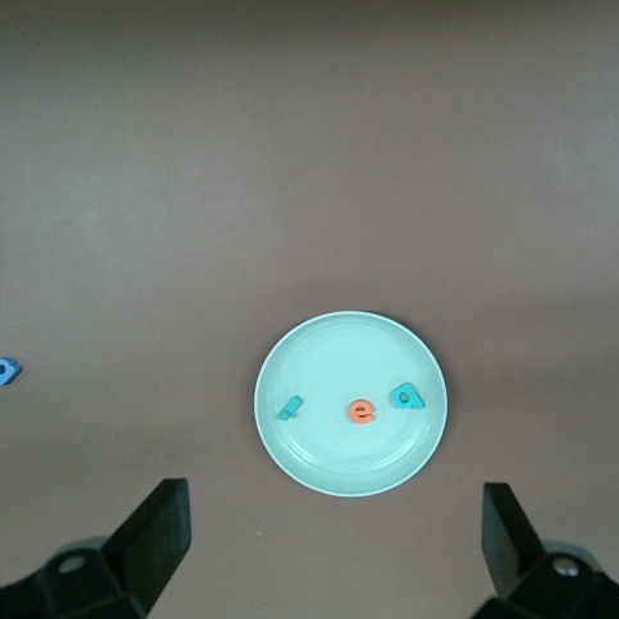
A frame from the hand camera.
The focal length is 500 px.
if the hand moves 800 mm straight ahead, does it still fall short of the blue plate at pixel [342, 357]
No.
Is the robot's tool lined up with the blue plate, allowing 23 mm of error?
No.
